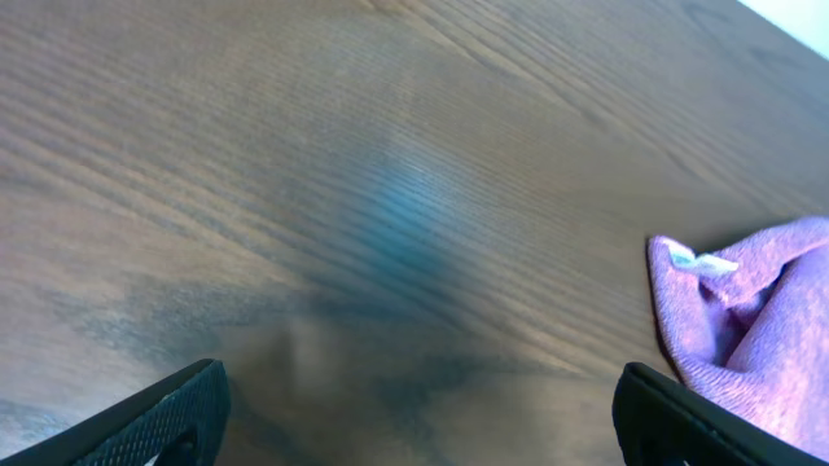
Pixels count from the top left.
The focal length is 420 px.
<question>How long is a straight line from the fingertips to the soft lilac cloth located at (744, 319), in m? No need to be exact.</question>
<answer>about 0.27 meters</answer>
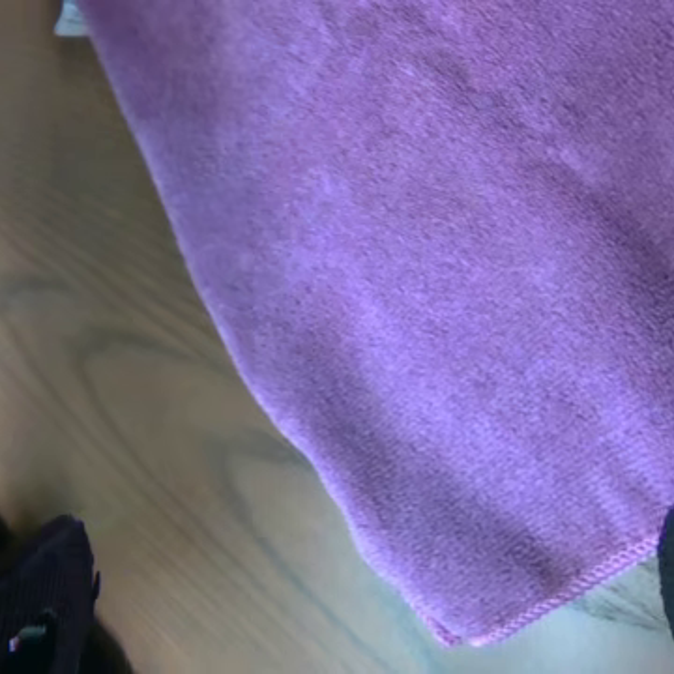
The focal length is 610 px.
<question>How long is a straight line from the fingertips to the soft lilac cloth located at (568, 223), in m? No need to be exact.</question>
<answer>about 0.11 meters</answer>
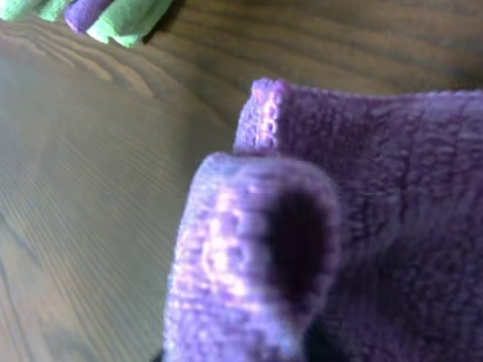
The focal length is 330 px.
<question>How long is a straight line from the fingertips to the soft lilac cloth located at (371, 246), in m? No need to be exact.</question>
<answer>about 0.04 meters</answer>
